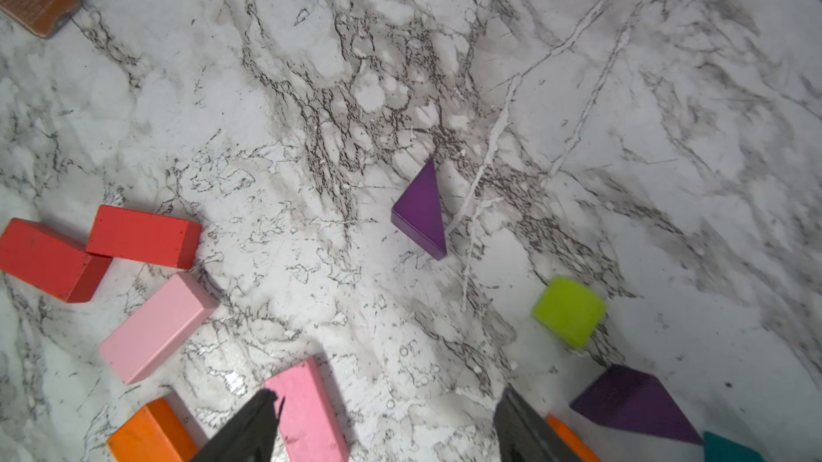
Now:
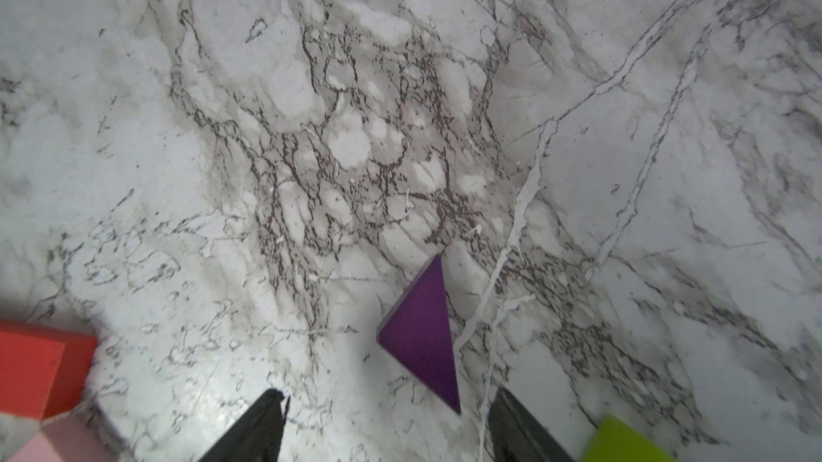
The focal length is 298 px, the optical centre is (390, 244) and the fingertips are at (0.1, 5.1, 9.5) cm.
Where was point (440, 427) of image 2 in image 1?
[436, 284]
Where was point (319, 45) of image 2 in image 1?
[346, 26]
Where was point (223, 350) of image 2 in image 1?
[286, 234]
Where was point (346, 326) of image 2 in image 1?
[369, 218]
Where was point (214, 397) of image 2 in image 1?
[281, 263]
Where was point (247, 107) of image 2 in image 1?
[296, 71]
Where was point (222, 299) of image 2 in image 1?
[284, 200]
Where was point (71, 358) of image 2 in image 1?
[189, 235]
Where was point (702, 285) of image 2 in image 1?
[627, 190]
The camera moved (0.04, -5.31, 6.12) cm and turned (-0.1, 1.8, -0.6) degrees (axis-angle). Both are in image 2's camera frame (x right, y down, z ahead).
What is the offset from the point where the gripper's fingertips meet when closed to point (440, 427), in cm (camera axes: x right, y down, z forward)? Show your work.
Match in image 1: (436, 284)
Lens distortion: small
Without the rotation = (436, 284) rotated by (0.1, -1.8, 0.6) degrees = (426, 284)
Shift in y = 284 - 427 = -143 px
Pixels from centre = 284 - 244 = 40 px
Depth = (focal length × move down - pixels from centre × move ahead) / shift = (298 × (-5.31) - 40 × 6.12) / (-143) = (-1582.38 - 244.8) / (-143) = -1827.18 / (-143) = 12.8 cm
Right of the camera ≈ 2.1 cm
Down from the camera ≈ 7.4 cm
From the fingertips = (right, down, depth) - fingertips = (2.1, 7.4, 12.8) - (0.1, 5.1, 9.5) = (2.0, 2.3, 3.3) cm
Between the fingers? no
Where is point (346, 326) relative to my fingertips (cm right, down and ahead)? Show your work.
Match in image 1: (369, 218)
Lens distortion: small, but non-square pixels can throw off triangulation
Depth by eye ≈ 14.2 cm
Right of the camera ≈ -2.1 cm
Down from the camera ≈ 3.7 cm
From the fingertips = (right, down, depth) - fingertips = (-2.1, 3.7, 14.2) - (0.1, 5.1, 9.5) = (-2.2, -1.4, 4.7) cm
Between the fingers? no
